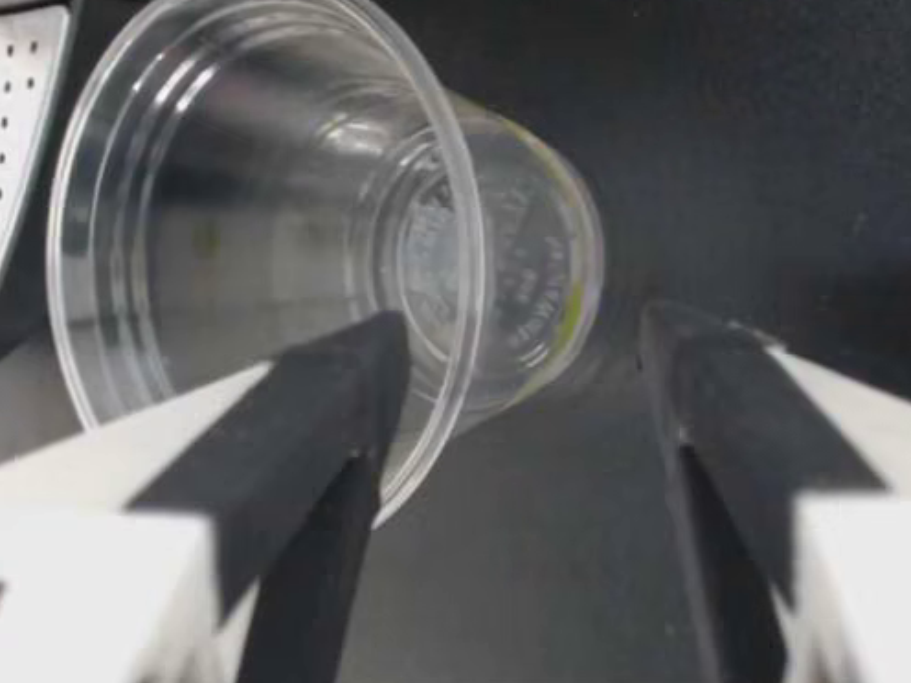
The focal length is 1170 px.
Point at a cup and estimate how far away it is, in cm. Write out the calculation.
Location: (274, 179)
Edge pixels: (61, 154), (590, 322)
Size in the image = √((590 − 61)² + (322 − 154)²) = 555 px
Physical size ≈ 10.3 cm
Depth = focal length × physical size / size in the image = 1170 × 10.3 / 555 = 21.7 cm
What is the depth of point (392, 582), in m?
0.258
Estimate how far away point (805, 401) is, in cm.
8.6
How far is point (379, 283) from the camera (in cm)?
24.8
